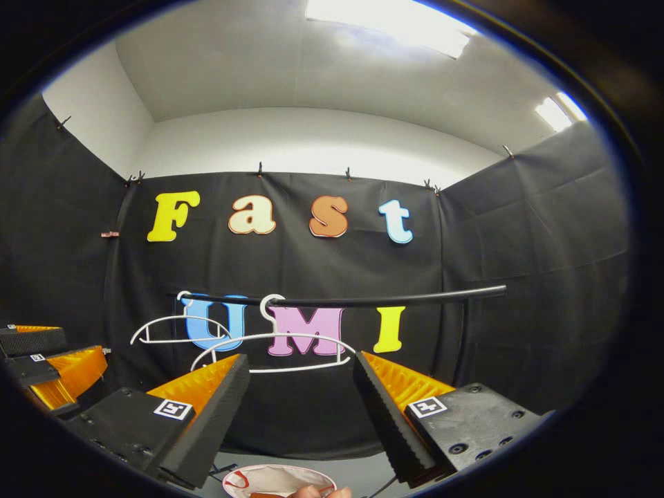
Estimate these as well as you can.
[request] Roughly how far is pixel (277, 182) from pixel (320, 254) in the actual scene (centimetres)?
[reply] 50.6cm
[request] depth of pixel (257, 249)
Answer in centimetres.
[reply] 97.0cm
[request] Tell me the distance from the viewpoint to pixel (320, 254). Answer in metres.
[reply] 1.041m
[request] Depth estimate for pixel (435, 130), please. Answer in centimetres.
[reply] 244.6cm
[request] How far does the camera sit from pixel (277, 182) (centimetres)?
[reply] 112.1cm
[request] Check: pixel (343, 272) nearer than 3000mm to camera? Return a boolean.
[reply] True
